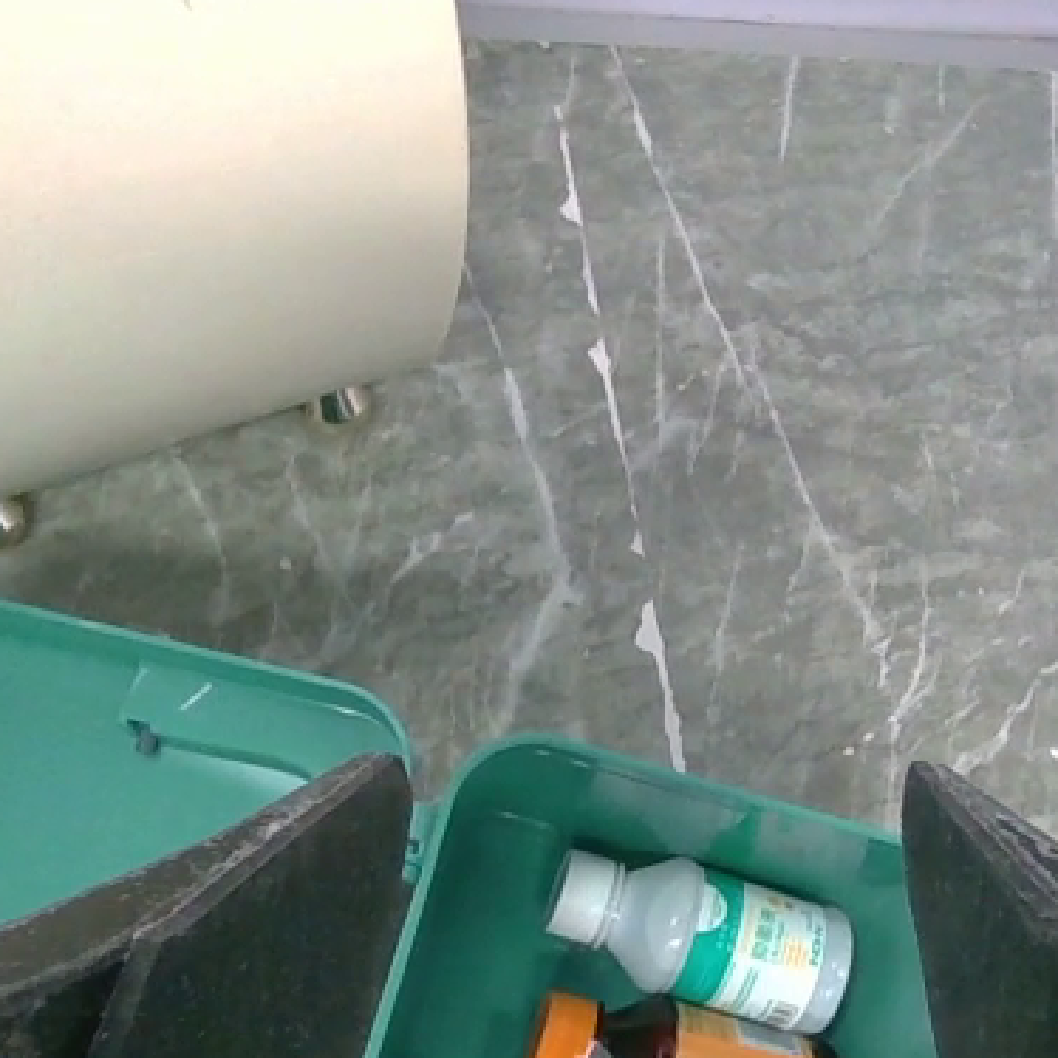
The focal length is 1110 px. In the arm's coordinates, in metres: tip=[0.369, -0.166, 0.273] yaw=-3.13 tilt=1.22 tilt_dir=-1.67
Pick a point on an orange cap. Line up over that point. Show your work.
Orange cap: pixel (564, 1039)
Going straight down, the gripper lands at: (507, 946)
Offset right in the image ≈ 0.016 m
Offset up in the image ≈ -0.030 m
Image right, in the arm's axes = (cos(yaw), sin(yaw)) = (cos(-3.13), sin(-3.13)) = (-1.000, -0.012)
Image up, in the arm's axes = (-sin(yaw), cos(yaw)) = (0.012, -1.000)
Move = offset right × image right + offset up × image up = 0.016 × (-1.000, -0.012) + (-0.030) × (0.012, -1.000) = (-0.016, 0.030) m
New position = tip + move = (0.369, -0.166) + (-0.016, 0.030) = (0.353, -0.136) m
Distance to move = √((-0.016)² + 0.030²) = 0.034 m
Already lined up (within 0.02 m)? 0.034 ≥ 0.02, so no
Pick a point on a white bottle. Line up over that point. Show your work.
White bottle: pixel (705, 932)
Going straight down, the gripper lands at: (507, 946)
Offset right in the image ≈ 0.059 m
Offset up in the image ≈ 0.003 m
Image right, in the arm's axes = (cos(yaw), sin(yaw)) = (cos(-3.13), sin(-3.13)) = (-1.000, -0.012)
Image up, in the arm's axes = (-sin(yaw), cos(yaw)) = (0.012, -1.000)
Move = offset right × image right + offset up × image up = 0.059 × (-1.000, -0.012) + 0.003 × (0.012, -1.000) = (-0.059, -0.004) m
New position = tip + move = (0.369, -0.166) + (-0.059, -0.004) = (0.310, -0.170) m
Distance to move = √((-0.059)² + (-0.004)²) = 0.059 m
Already lined up (within 0.02 m)? 0.059 ≥ 0.02, so no
